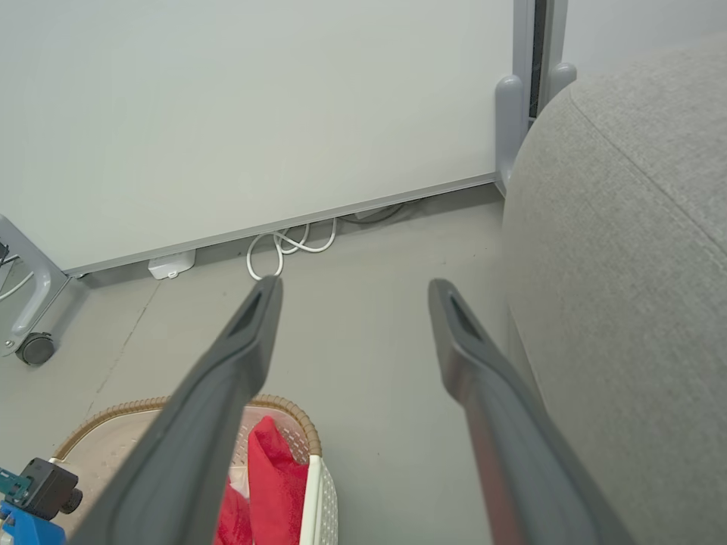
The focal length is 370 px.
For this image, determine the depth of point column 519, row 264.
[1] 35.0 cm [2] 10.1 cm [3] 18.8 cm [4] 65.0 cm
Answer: [1] 35.0 cm
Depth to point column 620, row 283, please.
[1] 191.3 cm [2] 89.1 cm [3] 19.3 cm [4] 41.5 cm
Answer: [3] 19.3 cm
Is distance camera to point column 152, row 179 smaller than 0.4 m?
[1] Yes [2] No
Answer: [2] No
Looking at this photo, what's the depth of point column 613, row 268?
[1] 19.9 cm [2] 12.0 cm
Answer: [1] 19.9 cm
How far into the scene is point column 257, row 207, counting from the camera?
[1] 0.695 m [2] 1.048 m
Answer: [1] 0.695 m
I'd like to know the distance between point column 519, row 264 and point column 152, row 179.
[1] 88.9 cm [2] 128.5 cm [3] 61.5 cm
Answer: [3] 61.5 cm
